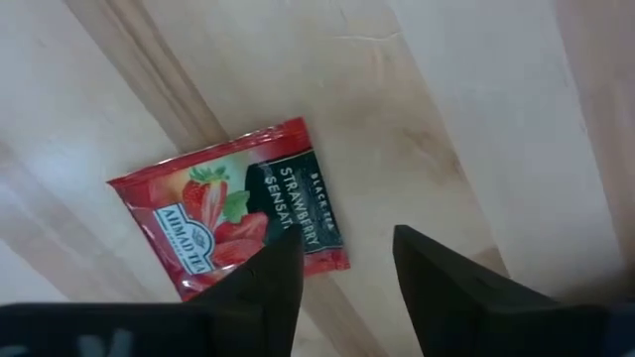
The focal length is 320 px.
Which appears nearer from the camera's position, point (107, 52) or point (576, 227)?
point (107, 52)

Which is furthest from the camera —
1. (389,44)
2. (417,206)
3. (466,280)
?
(417,206)

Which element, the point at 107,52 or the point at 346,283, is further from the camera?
the point at 346,283

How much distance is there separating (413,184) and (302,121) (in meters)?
0.047

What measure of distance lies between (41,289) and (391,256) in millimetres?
154

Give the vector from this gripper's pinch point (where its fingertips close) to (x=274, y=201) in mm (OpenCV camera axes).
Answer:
(-28, -10, 13)

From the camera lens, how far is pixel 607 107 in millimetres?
108

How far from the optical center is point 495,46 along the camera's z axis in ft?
0.335

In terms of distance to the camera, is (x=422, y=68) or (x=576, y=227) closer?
(x=422, y=68)

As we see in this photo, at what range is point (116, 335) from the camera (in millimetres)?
36

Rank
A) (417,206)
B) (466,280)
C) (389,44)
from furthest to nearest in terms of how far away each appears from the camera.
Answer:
1. (417,206)
2. (389,44)
3. (466,280)

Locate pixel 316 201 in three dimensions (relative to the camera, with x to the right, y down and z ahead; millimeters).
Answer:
(-1, 8, 122)

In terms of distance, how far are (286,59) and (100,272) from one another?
0.390 ft

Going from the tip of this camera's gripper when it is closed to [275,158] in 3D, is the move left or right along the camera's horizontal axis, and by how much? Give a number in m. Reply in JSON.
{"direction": "left", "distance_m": 0.026}

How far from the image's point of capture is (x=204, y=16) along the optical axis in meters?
0.100

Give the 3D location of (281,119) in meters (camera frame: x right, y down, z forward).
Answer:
(-0.013, -0.021, 0.112)

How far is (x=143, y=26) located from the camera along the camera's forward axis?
0.102 meters

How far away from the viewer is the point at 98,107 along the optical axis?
0.111m

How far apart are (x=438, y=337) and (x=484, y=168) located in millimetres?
67

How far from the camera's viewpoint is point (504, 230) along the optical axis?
0.415ft

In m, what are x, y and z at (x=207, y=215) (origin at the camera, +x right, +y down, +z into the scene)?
(-0.043, 0.014, 0.125)

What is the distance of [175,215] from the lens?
12.5 cm

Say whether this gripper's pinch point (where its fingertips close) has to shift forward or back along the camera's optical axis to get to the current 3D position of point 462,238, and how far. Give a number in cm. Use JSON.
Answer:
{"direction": "forward", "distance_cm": 1.9}

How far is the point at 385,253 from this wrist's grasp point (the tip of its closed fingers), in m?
0.030

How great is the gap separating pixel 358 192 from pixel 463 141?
0.041m

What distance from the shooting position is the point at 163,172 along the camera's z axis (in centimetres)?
11.9

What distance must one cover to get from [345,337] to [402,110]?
0.105m
